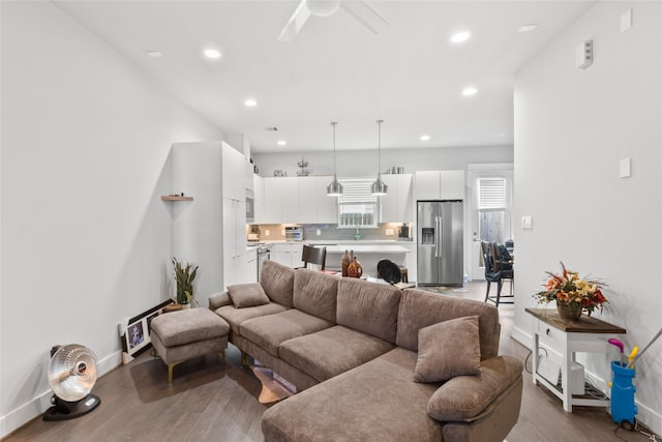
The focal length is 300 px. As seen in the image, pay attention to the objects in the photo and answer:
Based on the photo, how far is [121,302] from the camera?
302cm

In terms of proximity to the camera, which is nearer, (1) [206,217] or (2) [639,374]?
(2) [639,374]

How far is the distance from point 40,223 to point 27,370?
1033mm

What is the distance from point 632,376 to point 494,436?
118 cm

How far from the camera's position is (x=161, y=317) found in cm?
289

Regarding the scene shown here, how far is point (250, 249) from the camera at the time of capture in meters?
5.15

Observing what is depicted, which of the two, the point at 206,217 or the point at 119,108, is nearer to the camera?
the point at 119,108

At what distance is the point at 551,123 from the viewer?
2.88 m

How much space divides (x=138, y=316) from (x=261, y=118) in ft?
10.7

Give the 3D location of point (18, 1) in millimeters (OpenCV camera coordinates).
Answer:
(-2134, -1495, 2064)

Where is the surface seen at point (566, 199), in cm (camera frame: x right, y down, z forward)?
(210, -19, 271)

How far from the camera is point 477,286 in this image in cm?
639

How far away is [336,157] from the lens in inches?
286

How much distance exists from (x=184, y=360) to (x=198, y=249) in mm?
1509

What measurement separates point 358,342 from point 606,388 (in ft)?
6.23

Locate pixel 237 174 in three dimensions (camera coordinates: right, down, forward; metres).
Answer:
(-1.41, -0.70, 4.55)

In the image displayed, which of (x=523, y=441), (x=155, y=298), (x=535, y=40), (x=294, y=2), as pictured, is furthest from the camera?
(x=155, y=298)

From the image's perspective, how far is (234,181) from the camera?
4.40 meters

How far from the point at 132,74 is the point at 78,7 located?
83 cm

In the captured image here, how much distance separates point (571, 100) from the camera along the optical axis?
264cm

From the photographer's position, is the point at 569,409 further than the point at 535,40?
No

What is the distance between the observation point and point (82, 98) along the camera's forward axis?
257 centimetres

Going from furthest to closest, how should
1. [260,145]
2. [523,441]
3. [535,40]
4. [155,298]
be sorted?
[260,145] → [155,298] → [535,40] → [523,441]
